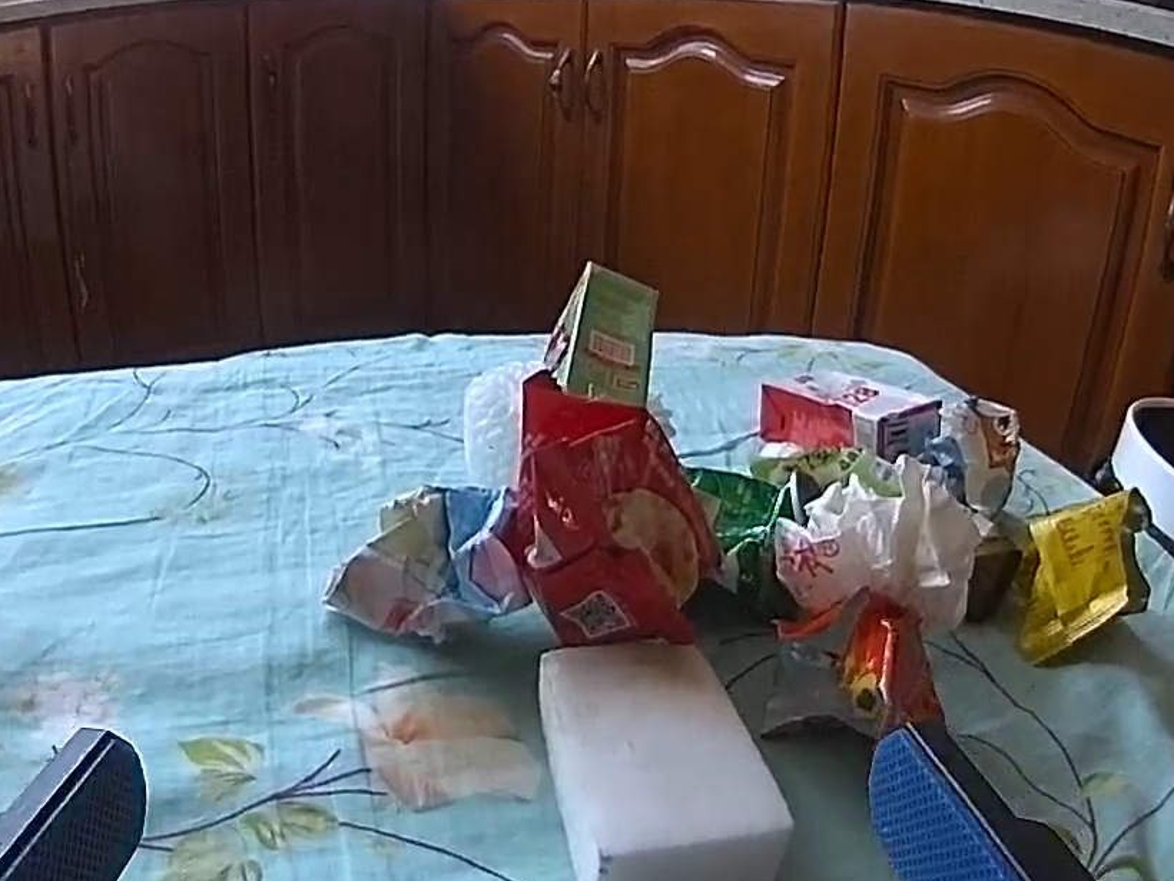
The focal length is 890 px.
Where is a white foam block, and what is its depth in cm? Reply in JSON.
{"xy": [659, 774], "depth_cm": 20.6}
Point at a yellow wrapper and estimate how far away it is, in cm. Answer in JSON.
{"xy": [1078, 555], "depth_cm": 27.2}
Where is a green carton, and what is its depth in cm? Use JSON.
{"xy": [603, 330], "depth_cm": 33.5}
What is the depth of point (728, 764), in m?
0.209
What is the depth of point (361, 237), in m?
1.626
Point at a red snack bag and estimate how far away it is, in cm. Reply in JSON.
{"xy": [609, 523], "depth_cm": 26.0}
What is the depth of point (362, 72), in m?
1.485
